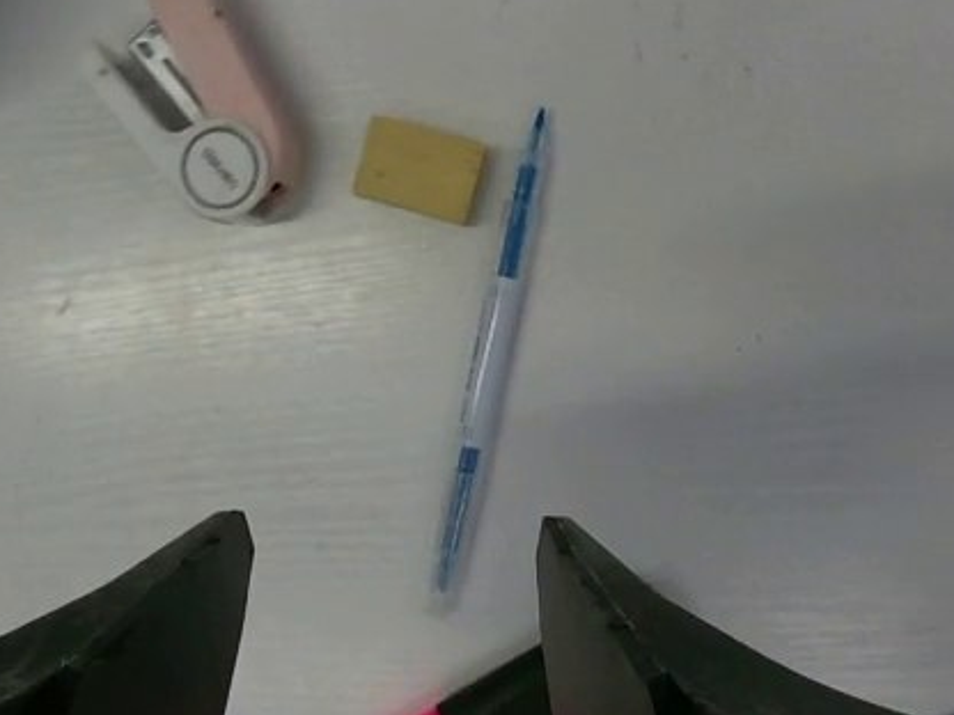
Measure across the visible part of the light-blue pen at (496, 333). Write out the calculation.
Actual size ≈ 14.1 cm
Endpoints: (442, 597), (544, 108)
Size in pixels = √((544 - 442)² + (597 - 108)²) = 500 px
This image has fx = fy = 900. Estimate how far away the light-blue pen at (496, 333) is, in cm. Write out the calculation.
Distance from the camera = focal length · actual size / size in pixels = 900 · 14.1 / 500 = 25.4 cm
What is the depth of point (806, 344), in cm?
24.4
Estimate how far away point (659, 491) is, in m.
0.255
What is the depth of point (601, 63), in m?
0.240
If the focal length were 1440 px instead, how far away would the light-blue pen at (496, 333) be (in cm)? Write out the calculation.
Distance from the camera = focal length · actual size / size in pixels = 1440 · 14.1 / 500 = 40.6 cm
